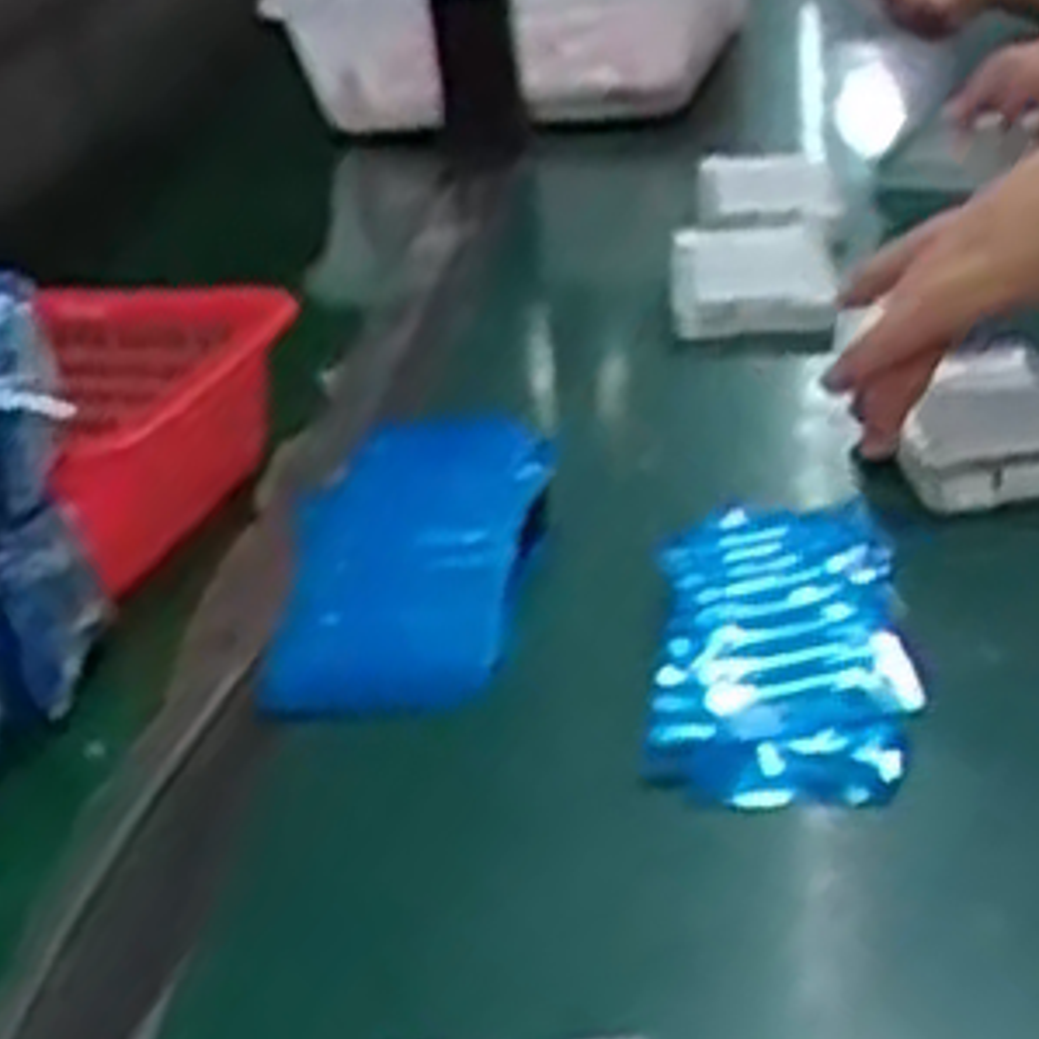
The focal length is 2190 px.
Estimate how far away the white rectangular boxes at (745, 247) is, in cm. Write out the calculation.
Opposite edges: (756, 153), (755, 338)
Actual size ≈ 8.3 cm
Apparent size = sqrt((756 - 755)^2 + (338 - 153)^2) = 185 px
Depth = focal length * actual size / apparent size = 2190 * 8.3 / 185 = 98.3 cm
